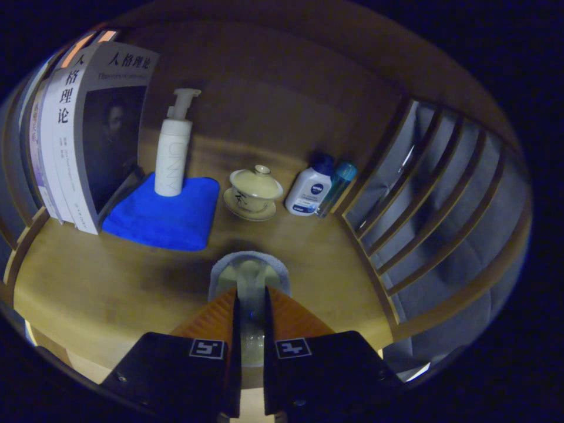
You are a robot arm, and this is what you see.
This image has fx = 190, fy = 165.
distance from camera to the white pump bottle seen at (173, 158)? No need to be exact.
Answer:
approximately 216 mm
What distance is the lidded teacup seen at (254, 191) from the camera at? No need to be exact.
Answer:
approximately 247 mm
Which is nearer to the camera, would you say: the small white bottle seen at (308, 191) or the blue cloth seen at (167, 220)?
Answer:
the blue cloth
